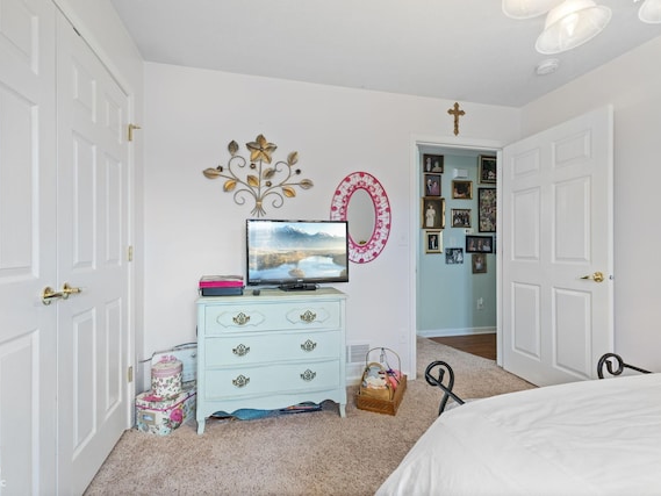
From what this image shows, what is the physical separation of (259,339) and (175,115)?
66.7 inches

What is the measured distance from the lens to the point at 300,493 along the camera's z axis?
56.8 inches

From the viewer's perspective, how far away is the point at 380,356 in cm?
267

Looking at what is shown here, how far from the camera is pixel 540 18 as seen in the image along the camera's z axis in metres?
1.81

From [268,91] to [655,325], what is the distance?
9.92 feet

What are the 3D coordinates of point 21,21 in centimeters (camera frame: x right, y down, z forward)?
(-100, -73, 101)

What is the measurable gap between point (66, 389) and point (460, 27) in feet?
8.75

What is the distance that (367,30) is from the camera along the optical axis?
1.89 metres

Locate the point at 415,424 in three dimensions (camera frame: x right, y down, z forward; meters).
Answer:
(0.53, 1.12, 2.02)

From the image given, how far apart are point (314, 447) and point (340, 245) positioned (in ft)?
4.17

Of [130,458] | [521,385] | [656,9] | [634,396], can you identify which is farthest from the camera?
[521,385]

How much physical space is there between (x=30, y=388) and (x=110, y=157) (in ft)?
3.79

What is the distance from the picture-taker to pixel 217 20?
179 centimetres

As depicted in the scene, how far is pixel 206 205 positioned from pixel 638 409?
7.84ft

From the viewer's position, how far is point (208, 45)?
6.68 feet

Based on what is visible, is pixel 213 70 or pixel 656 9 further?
pixel 213 70

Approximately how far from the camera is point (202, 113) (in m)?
2.31

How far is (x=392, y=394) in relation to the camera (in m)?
2.16

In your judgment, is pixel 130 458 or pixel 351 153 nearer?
pixel 130 458

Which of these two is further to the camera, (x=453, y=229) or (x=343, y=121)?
(x=453, y=229)

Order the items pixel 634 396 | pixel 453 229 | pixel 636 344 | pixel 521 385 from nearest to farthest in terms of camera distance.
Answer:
1. pixel 634 396
2. pixel 636 344
3. pixel 521 385
4. pixel 453 229

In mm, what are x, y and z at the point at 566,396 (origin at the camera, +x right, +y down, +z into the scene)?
(679, 429, 930)

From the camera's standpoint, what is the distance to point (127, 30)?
1875 mm
